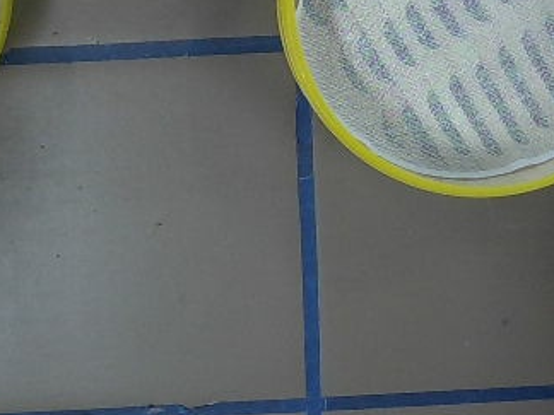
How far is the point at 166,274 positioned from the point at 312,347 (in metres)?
0.11

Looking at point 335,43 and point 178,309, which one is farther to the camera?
point 178,309

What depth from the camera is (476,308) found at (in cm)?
52.0

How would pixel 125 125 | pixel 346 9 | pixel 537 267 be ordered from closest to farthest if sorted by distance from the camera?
pixel 346 9 → pixel 125 125 → pixel 537 267

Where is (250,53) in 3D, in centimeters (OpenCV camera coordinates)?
(-1.6, -9.2, 47.2)

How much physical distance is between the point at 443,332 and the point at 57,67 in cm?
29.6

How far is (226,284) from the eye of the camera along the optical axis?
51.3 cm

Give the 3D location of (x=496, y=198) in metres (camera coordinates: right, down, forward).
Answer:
(0.138, -0.006, 0.501)

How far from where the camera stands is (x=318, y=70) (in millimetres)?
441

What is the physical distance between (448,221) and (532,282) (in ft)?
0.23

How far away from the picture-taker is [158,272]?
20.06 inches

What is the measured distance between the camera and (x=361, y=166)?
49.3 centimetres

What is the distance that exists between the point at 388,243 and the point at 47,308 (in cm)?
22.2

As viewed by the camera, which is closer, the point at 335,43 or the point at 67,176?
the point at 335,43

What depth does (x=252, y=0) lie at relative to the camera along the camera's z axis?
1.519 feet

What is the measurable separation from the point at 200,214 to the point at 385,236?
0.384 ft

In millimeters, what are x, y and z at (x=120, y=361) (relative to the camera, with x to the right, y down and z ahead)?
(-102, 100, 526)

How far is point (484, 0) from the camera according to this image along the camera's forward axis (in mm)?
444

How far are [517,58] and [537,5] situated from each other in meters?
0.03

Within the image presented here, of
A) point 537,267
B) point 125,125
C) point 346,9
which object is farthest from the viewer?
point 537,267

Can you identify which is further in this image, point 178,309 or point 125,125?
point 178,309

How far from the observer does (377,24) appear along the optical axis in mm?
445

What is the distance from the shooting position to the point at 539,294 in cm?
51.9
